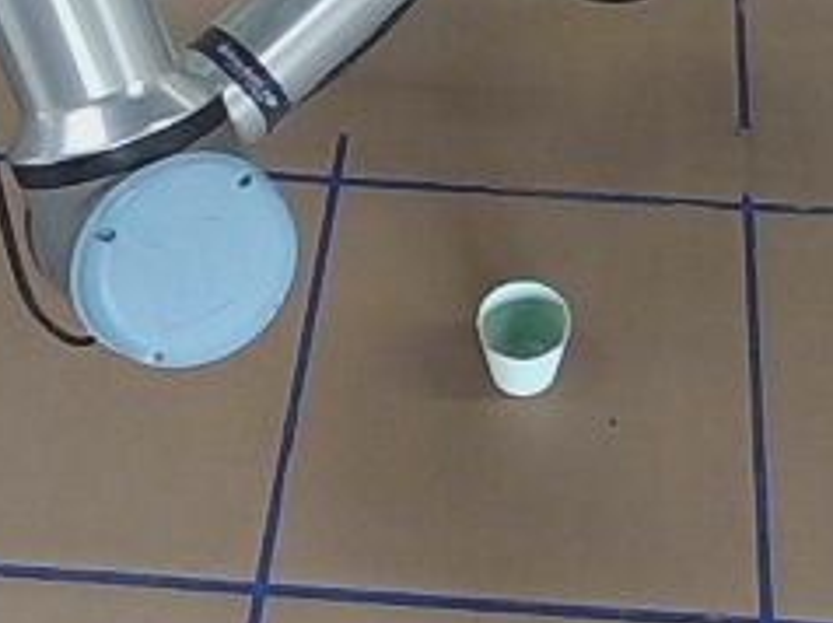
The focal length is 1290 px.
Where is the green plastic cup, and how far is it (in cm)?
(523, 323), 112.5 cm
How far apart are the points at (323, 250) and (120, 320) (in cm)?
56.0
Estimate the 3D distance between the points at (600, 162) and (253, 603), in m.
0.527
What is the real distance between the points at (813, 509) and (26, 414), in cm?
67.3
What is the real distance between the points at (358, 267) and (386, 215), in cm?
6.4
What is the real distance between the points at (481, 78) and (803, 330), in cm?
42.1
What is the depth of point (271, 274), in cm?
68.7
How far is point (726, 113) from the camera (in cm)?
130.4
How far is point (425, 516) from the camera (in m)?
1.060
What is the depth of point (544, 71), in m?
1.342
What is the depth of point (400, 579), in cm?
102.9
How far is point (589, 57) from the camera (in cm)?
135.3
